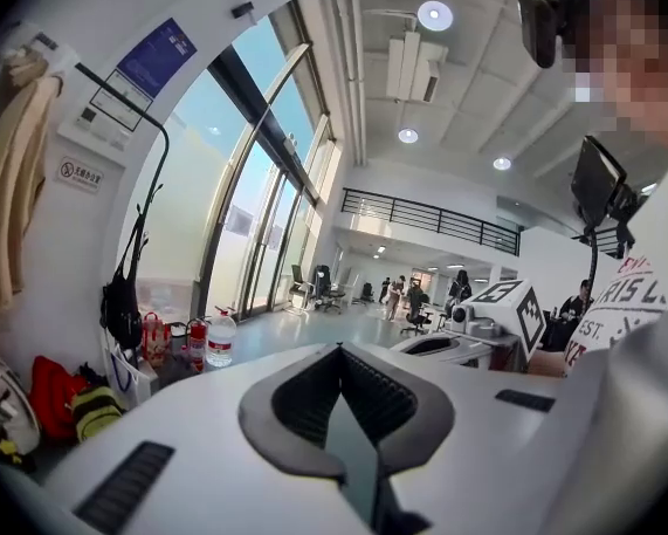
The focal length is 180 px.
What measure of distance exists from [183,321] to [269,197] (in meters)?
1.923

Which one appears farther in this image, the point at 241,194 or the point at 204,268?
the point at 241,194

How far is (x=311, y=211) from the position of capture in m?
4.122

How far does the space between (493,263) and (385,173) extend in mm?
4644

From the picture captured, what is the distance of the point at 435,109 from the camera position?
11.066 feet

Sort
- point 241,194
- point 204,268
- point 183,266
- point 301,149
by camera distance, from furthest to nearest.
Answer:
1. point 301,149
2. point 241,194
3. point 204,268
4. point 183,266

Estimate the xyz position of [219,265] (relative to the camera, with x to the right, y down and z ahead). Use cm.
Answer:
(-131.5, -1.7, 183.6)

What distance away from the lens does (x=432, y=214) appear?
193.42 inches

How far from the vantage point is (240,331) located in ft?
6.848

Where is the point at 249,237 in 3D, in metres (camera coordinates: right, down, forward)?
(-1.141, -0.405, 2.247)

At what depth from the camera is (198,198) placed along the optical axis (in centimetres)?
135.6

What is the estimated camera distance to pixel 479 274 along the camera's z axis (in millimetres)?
5537

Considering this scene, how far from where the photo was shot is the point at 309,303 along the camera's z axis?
165.55 inches

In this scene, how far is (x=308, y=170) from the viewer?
11.077 ft

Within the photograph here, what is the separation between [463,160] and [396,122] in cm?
279.0

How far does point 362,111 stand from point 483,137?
4.037 metres

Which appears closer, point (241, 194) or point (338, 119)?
point (241, 194)
